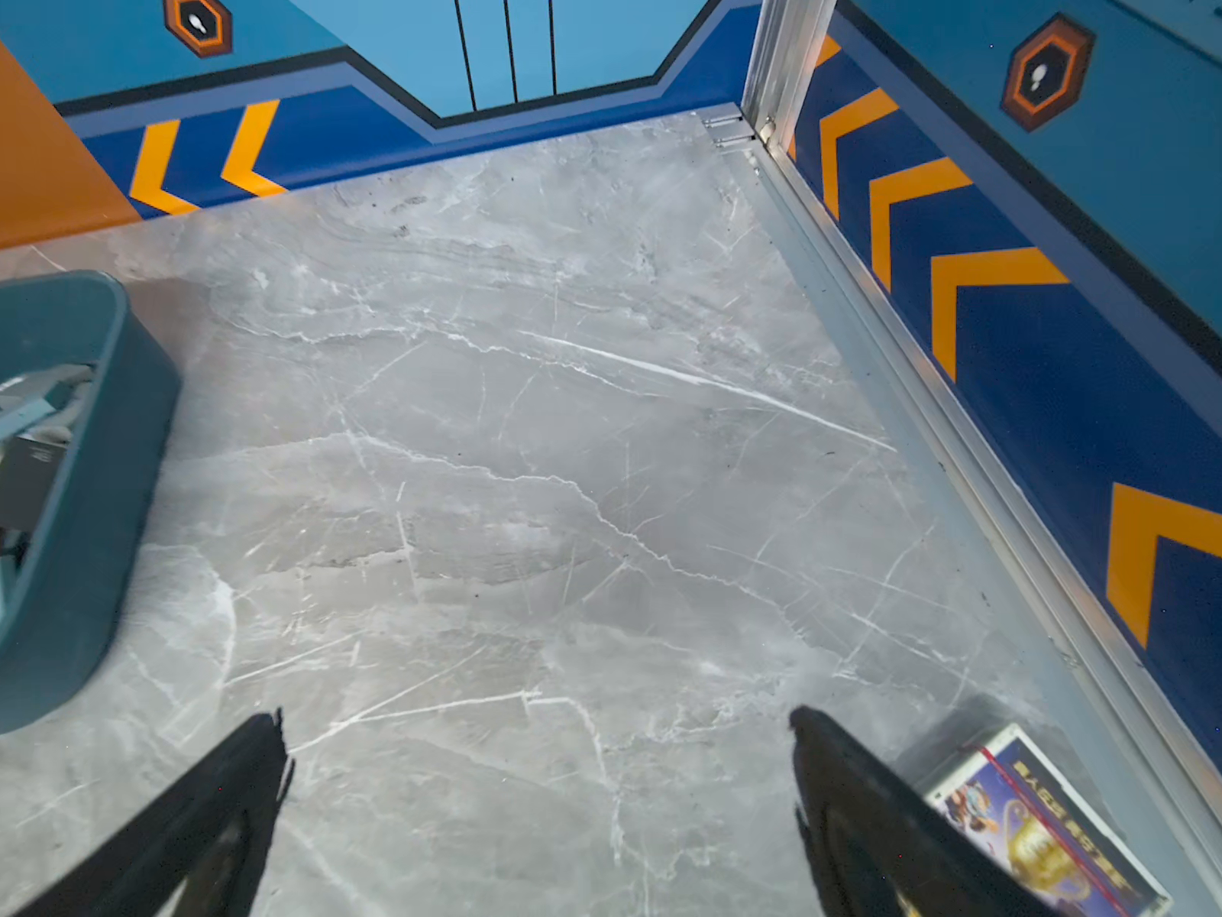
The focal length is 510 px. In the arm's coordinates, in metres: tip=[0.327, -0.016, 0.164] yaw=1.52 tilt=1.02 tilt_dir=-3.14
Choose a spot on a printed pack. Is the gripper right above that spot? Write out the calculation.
Printed pack: pixel (1042, 834)
Where the gripper would land: (570, 769)
Gap right in the image ≈ 0.172 m
Gap up in the image ≈ -0.018 m
Image right, in the arm's axes = (cos(yaw), sin(yaw)) = (cos(1.52), sin(1.52)) = (0.051, 0.999)
Image up, in the arm's axes = (-sin(yaw), cos(yaw)) = (-0.999, 0.051)
Move = gap right × image right + gap up × image up = 0.172 × (0.051, 0.999) + (-0.018) × (-0.999, 0.051) = (0.027, 0.171) m
New position = tip + move = (0.327, -0.016) + (0.027, 0.171) = (0.354, 0.155) m
Length of the move = √(0.027² + 0.171²) = 0.173 m
Lined up (within 0.02 m)? 0.173 ≥ 0.02, so no
